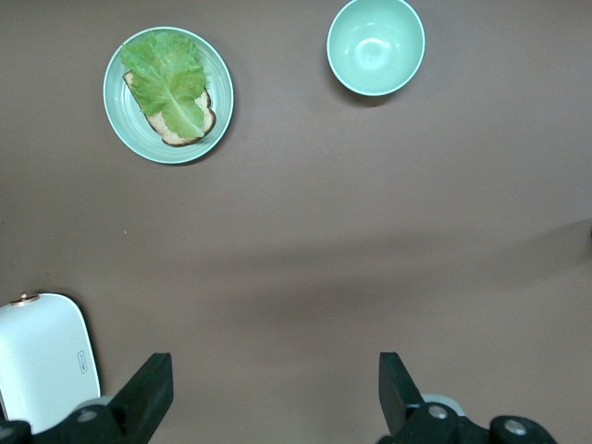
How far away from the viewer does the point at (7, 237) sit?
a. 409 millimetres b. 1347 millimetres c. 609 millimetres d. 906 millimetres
c
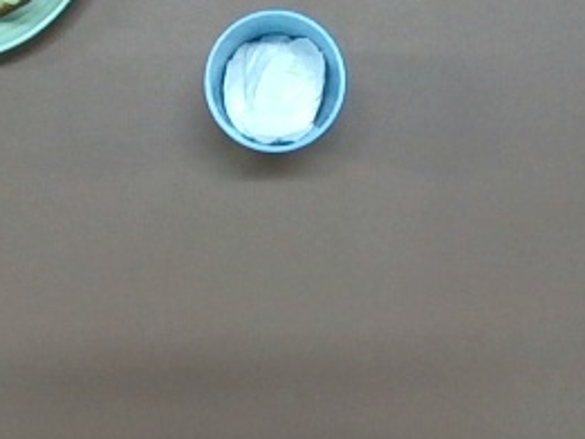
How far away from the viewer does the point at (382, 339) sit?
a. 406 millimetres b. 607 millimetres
b
